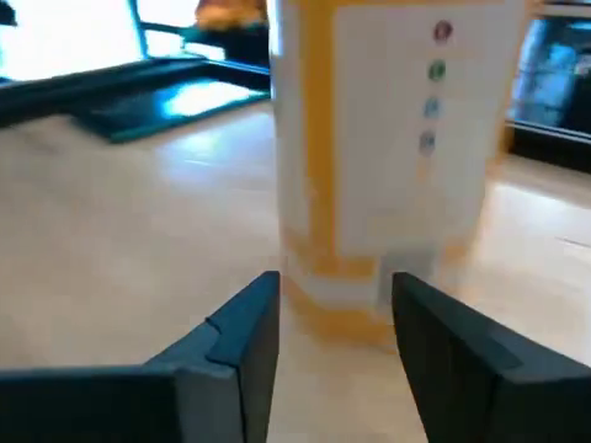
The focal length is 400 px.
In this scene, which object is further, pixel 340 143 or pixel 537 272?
pixel 537 272

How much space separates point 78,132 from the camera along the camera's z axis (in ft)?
1.237

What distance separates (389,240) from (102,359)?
12.2 centimetres

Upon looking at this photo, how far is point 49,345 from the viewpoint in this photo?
0.168 meters

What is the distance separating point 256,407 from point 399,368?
93 millimetres

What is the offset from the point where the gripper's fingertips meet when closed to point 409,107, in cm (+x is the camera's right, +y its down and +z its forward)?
(1.8, -5.1, 0.2)

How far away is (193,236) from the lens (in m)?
0.232

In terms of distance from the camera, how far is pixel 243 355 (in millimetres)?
64

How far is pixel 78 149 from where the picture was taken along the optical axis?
0.344 metres

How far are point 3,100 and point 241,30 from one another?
748mm

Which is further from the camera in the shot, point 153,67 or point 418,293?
point 153,67

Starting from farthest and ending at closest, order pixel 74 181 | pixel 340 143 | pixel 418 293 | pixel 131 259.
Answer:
pixel 74 181 > pixel 131 259 > pixel 340 143 > pixel 418 293

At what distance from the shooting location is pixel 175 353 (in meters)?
0.064

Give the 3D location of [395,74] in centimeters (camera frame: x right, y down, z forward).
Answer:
(2.7, -4.0, 10.6)

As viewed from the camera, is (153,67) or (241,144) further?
(153,67)

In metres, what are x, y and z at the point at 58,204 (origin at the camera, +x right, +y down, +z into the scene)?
(-0.156, -0.011, 0.266)

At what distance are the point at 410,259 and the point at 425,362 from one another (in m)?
0.061

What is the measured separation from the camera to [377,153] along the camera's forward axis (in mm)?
118

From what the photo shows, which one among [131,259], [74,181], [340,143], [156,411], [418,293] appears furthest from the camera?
[74,181]

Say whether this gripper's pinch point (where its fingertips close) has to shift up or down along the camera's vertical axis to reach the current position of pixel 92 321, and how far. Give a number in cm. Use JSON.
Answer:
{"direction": "down", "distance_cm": 2.5}

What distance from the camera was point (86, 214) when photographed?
0.837ft

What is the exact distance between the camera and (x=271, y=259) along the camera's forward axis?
0.697 feet

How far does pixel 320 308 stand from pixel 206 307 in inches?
2.20

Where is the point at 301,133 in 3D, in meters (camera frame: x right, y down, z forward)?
(0.002, -0.027, 0.122)

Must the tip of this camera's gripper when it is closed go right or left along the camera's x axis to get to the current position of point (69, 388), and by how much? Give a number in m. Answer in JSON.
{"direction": "left", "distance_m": 0.034}

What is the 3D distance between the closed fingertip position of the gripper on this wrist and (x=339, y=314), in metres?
0.055

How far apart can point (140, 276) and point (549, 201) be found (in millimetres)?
255
